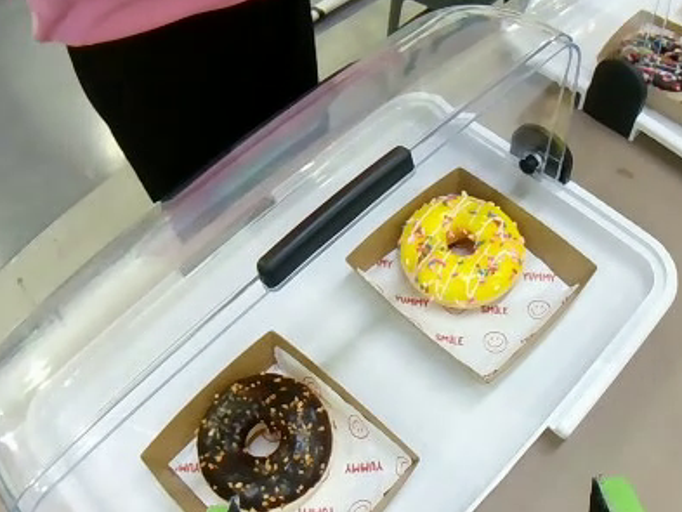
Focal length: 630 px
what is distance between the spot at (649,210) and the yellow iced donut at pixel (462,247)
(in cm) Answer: Looks like 18.3 centimetres.
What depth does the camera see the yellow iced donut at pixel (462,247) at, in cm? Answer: Around 47.1 centimetres.
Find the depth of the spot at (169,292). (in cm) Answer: Roughly 28.9 centimetres from the viewpoint.
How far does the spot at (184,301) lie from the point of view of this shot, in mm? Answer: 286 millimetres from the camera.
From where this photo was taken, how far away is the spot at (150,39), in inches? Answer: That's 26.1 inches.
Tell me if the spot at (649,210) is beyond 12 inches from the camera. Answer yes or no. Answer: yes
